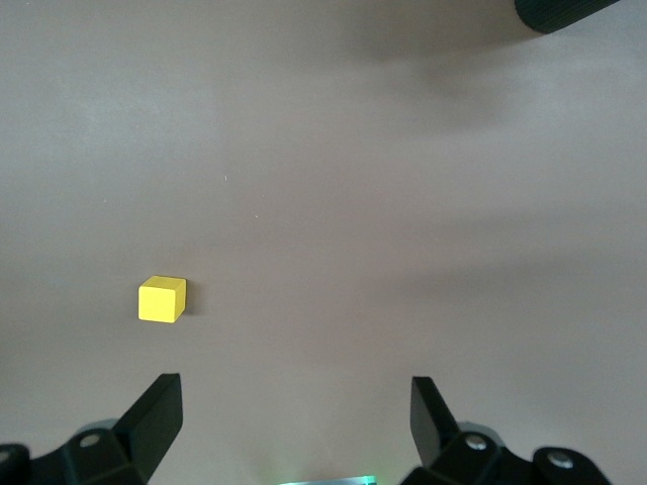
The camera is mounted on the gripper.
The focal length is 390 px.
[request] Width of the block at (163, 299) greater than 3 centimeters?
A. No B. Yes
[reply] B
